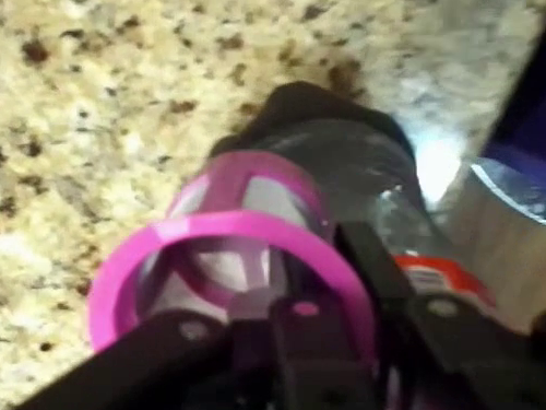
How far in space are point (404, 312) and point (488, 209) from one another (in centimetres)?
139.1

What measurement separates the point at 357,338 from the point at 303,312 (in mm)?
19

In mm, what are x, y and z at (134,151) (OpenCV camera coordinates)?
(-51, -20, 290)

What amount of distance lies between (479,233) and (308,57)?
1.27 meters

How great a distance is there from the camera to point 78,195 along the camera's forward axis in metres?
0.29

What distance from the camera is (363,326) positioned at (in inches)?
5.64

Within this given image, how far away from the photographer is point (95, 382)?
10.6cm

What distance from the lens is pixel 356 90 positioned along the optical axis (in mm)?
291

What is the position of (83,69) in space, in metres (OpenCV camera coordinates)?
(-0.066, -0.047, 0.273)

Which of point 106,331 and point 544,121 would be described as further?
point 544,121

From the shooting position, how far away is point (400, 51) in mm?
287

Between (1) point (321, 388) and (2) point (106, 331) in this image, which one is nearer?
(1) point (321, 388)

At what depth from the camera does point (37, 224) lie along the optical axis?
299mm

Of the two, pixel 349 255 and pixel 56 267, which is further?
pixel 56 267

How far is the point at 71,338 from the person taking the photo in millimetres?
325

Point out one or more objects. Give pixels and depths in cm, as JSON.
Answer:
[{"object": "pink jar", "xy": [229, 261], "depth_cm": 15.5}]

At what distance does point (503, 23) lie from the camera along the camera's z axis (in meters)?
0.29

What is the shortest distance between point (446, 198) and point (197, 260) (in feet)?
0.59
